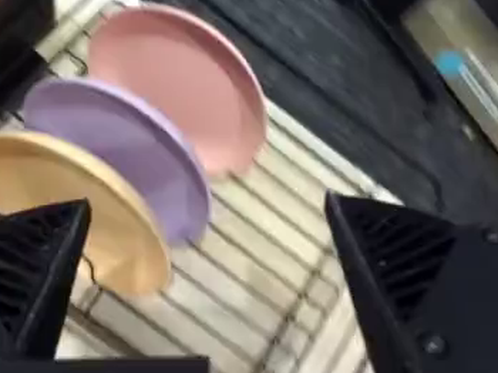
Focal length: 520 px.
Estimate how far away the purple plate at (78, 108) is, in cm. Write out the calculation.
Real size ≈ 15.3 cm
Edges: (44, 80), (208, 213)
Size in the image = √((208 − 44)² + (213 − 80)²) = 211 px
Distance = focal length × real size / size in the image = 520 × 15.3 / 211 = 37.7 cm
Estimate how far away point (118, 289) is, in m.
0.436
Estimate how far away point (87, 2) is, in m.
0.542
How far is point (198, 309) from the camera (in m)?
0.484
